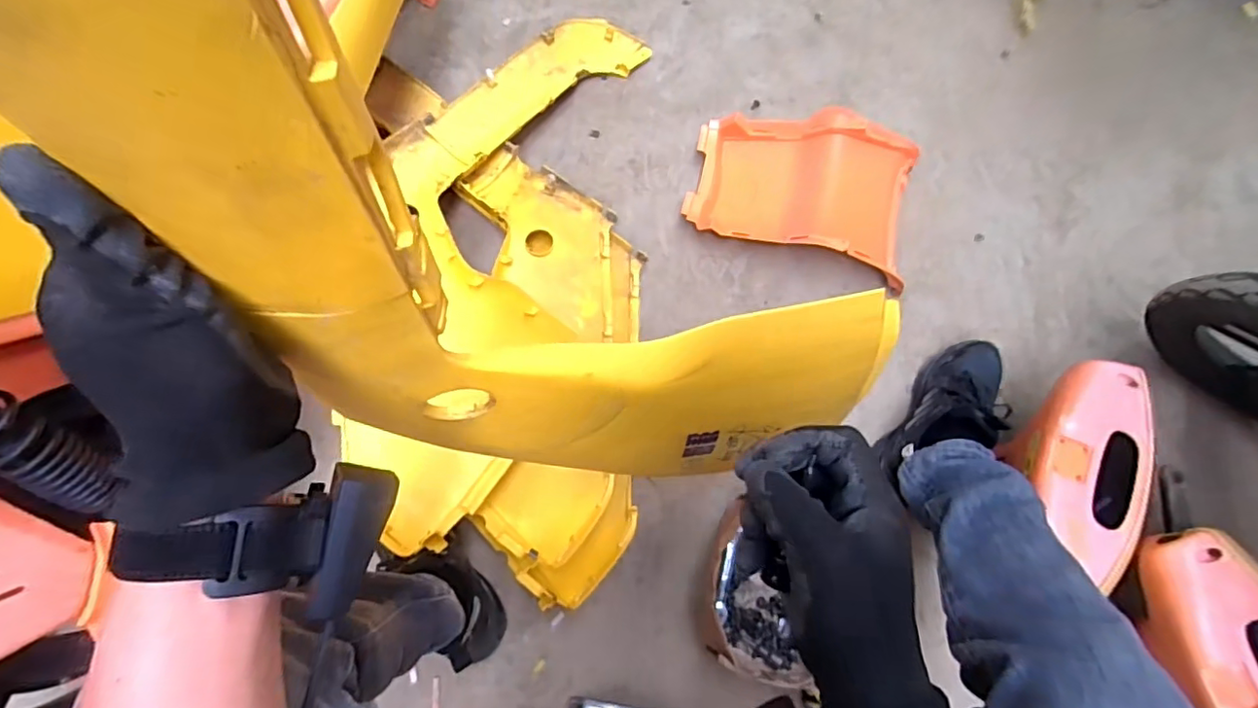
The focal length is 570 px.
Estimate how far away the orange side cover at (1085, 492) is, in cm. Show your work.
Edge pixels: (1107, 361), (1107, 595)
Actual size ≈ 29.2 cm
Apparent size = 595 - 361 = 234 px
Depth = focal length × actual size / apparent size = 570 × 29.2 / 234 = 71.1 cm
